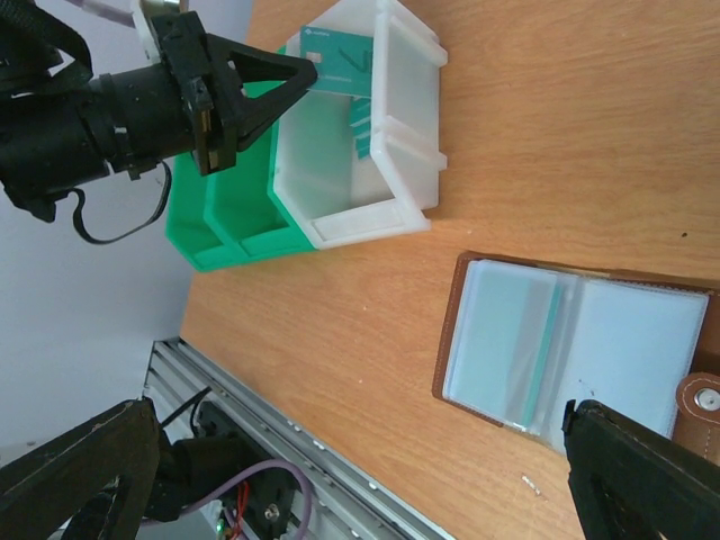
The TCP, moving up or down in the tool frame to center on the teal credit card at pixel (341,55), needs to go 71 millimeters up.
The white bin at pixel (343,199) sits 326 millimeters from the gripper's fingertips.
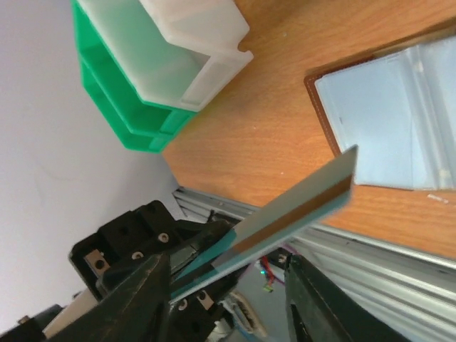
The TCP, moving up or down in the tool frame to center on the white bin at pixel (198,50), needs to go 61 millimeters up.
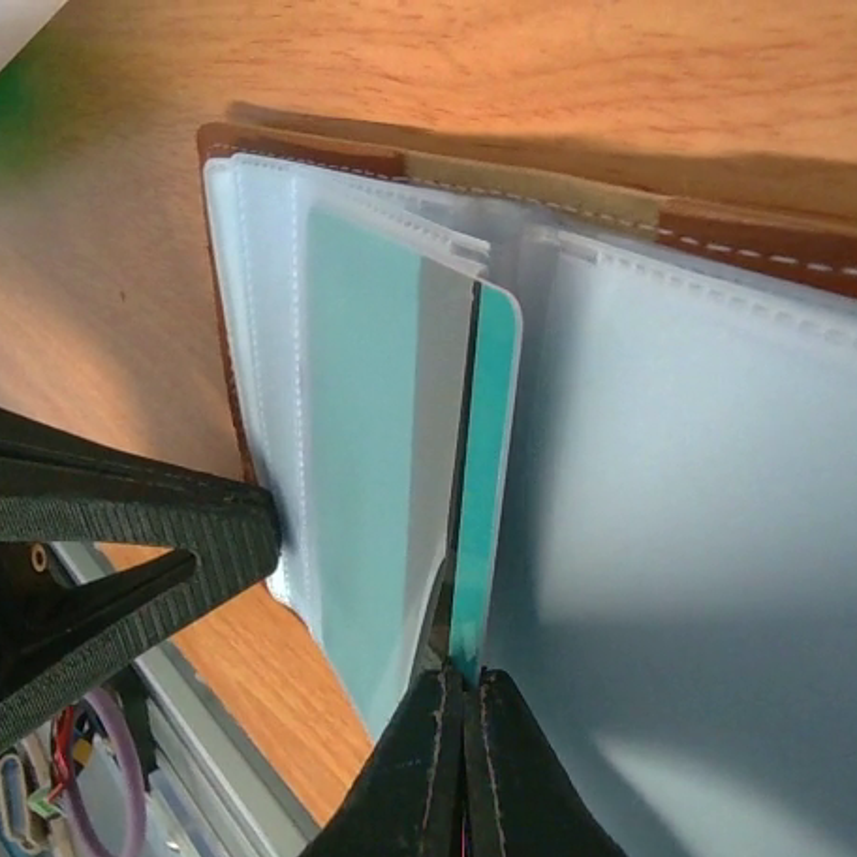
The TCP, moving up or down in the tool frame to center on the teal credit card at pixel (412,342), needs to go 44 millimeters up.
